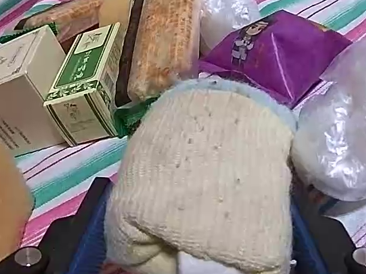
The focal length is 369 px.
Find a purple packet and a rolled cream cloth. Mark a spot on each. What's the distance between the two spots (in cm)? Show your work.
Purple packet: pixel (275, 51), depth ≈ 14.5 cm
Rolled cream cloth: pixel (203, 195), depth ≈ 8.8 cm
Gap in the image plane ≈ 5.1 cm
Depth gap = 14.5 - 8.8 = 5.7 cm
Straight-line distance = sqrt(gap in the image plane^2 + depth gap^2) = sqrt(5.1^2 + 5.7^2) = 7.6 cm
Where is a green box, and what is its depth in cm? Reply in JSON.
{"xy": [83, 88], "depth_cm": 17.3}
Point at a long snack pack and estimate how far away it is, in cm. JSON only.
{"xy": [167, 27], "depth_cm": 17.5}
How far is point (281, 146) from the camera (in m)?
0.107
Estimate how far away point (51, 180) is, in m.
0.173
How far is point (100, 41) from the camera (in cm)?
20.9
